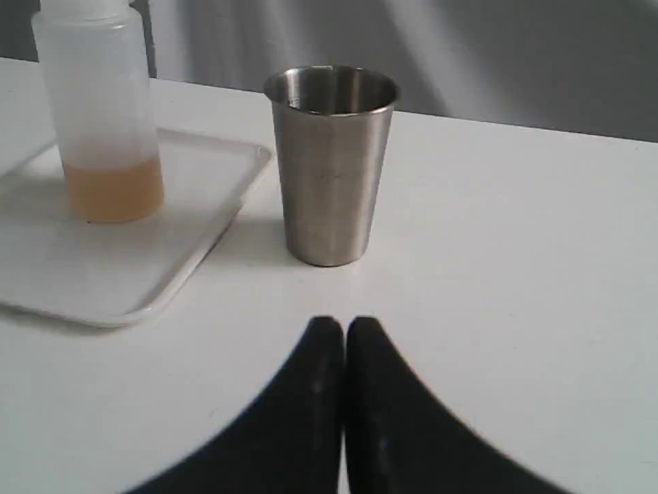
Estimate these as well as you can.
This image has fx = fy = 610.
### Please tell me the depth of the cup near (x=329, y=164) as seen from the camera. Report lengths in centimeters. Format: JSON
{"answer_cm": 40.9}

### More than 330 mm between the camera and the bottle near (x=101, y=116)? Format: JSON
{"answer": true}

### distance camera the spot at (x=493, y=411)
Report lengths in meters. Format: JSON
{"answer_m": 0.353}

